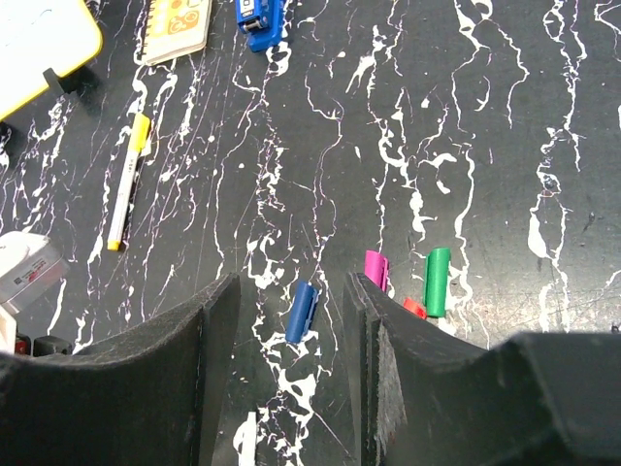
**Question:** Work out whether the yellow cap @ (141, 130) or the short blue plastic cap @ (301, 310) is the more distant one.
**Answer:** yellow cap

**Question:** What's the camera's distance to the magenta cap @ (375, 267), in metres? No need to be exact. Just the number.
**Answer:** 0.25

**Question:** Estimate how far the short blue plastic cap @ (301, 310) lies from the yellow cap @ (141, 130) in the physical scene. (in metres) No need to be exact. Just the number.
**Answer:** 0.26

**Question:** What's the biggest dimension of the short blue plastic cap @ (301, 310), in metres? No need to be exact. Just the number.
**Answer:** 0.04

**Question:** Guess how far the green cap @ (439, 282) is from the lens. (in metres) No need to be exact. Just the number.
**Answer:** 0.23

